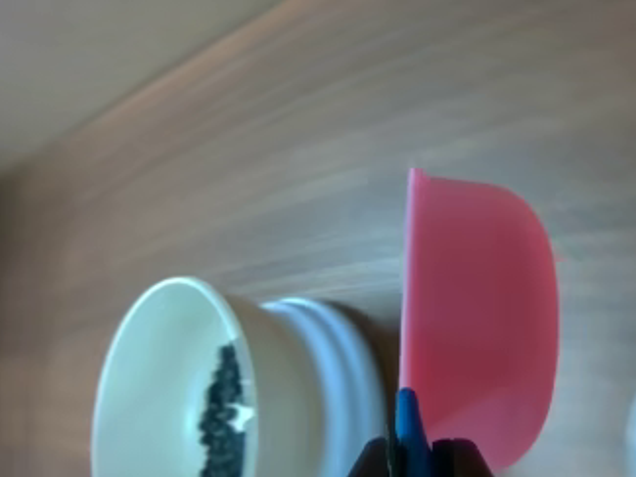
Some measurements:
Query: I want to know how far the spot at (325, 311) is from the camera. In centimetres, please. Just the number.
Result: 39.2
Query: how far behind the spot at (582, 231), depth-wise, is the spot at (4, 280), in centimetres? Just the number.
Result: 65.9
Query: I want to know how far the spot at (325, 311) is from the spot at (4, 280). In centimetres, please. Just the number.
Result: 70.4
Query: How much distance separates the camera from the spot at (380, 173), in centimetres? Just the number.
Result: 40.6
